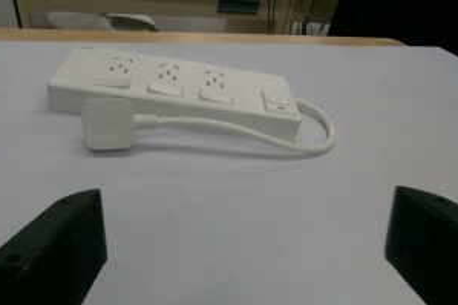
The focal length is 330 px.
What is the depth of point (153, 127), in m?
0.251
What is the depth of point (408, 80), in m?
0.477
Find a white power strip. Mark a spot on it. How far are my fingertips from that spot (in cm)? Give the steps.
Where the fingertips would meet: at (238, 206), depth ≈ 11.4 cm
White power strip: at (170, 88), depth ≈ 28.7 cm
Forward = object depth - fingertip depth = 28.7 - 11.4 = 17.3 cm
Right of the fingertips ≈ -4.4 cm
Down from the fingertips ≈ -9.0 cm
Total distance = sqrt(forward^2 + right^2 + down^2) = sqrt(17.3^2 + (-4.4)^2 + (-9.0)^2) = 20.0 cm
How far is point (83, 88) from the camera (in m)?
0.267
